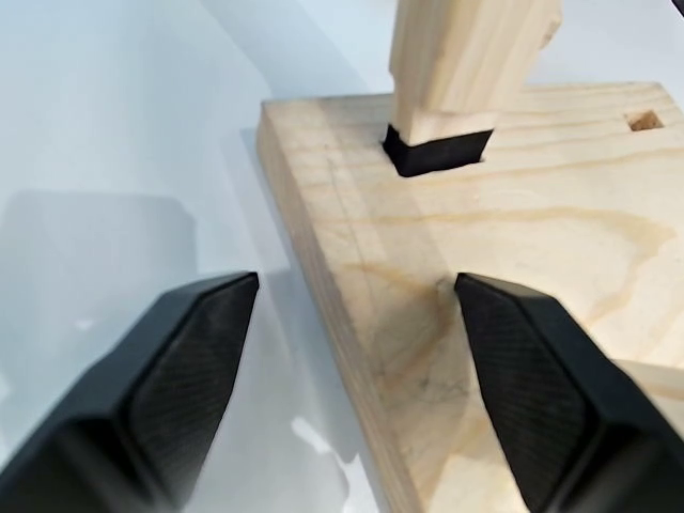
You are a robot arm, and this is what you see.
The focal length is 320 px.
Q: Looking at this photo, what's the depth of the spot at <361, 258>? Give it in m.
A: 0.102 metres
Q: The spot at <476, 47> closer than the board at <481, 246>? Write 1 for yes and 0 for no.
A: 1
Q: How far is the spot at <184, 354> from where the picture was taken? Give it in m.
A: 0.062 metres
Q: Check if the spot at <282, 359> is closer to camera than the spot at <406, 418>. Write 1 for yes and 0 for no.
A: 0
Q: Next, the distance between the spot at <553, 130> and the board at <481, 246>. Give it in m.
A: 0.078 metres
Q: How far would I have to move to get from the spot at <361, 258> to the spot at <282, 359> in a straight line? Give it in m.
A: 0.044 metres
